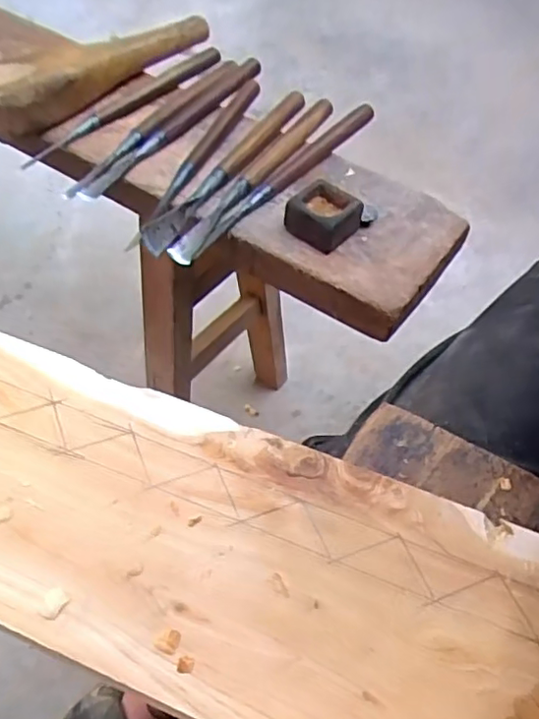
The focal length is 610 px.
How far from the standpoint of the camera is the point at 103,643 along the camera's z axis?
0.218 m

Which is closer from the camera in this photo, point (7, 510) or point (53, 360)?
point (7, 510)

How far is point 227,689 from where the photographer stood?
0.210 meters

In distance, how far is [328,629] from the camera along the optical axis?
0.225m

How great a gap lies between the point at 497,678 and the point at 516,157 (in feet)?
4.857

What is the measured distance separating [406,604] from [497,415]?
16.5 centimetres

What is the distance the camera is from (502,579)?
0.239 meters

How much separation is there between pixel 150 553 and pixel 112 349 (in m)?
0.798

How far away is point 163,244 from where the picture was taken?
0.483m

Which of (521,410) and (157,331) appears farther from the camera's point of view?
(157,331)

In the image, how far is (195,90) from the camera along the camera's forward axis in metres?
0.619

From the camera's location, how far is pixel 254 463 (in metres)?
0.266

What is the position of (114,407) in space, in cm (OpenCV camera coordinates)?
(-7.2, 2.3, 28.1)

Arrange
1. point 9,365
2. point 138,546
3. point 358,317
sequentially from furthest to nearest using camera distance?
point 358,317 → point 9,365 → point 138,546

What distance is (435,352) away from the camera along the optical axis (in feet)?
1.445

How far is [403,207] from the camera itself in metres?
0.534

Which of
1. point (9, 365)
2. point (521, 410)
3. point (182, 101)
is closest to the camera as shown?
point (9, 365)

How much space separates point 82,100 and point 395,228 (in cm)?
32.5

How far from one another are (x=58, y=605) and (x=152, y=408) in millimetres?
94

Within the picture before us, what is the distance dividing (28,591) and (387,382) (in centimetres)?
88.7

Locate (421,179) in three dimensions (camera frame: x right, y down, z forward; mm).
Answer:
(345, -406, 1407)

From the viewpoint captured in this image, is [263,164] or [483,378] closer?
[483,378]

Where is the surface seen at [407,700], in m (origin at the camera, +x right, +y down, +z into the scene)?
(0.050, 0.123, 0.210)
